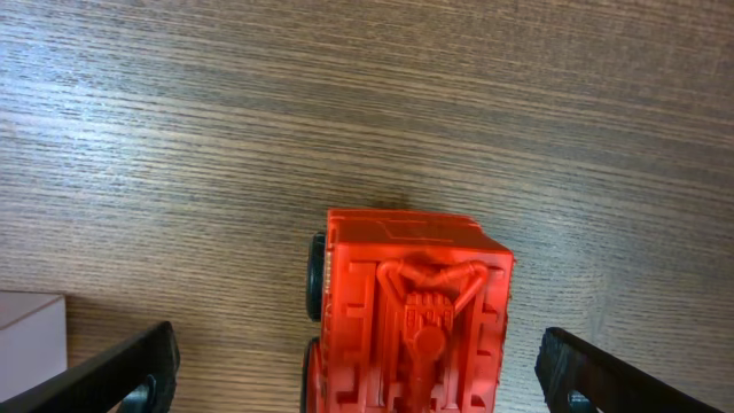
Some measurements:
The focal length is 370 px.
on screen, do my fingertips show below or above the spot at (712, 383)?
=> In the picture, the fingertips are above the spot at (712, 383).
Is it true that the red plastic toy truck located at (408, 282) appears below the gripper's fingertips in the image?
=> No.
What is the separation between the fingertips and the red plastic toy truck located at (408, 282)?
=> I'd put it at 22 mm.
